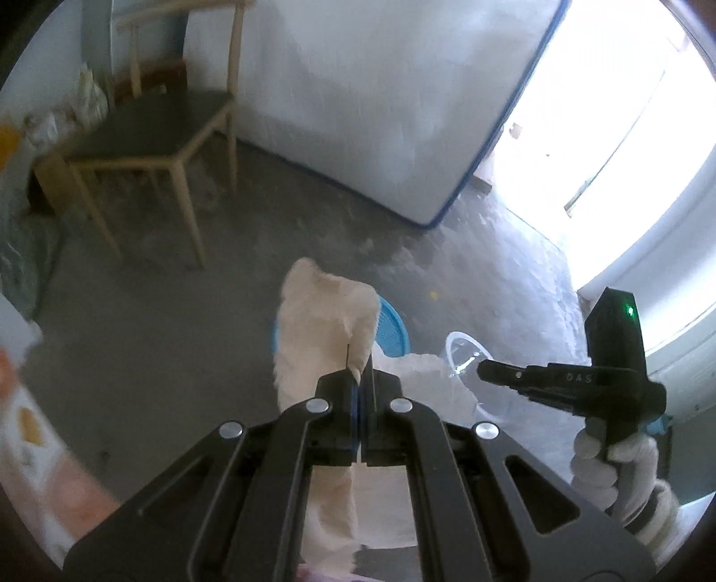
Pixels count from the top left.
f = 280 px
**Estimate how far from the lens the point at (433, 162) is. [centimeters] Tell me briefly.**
83 cm, roughly.

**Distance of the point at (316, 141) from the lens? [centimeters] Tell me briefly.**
It's roughly 93 cm from the lens.

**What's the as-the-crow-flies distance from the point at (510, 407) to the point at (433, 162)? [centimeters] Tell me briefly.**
Around 85 cm.

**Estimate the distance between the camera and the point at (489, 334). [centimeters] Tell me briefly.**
Maybe 86 cm.

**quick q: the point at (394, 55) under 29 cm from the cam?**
No.

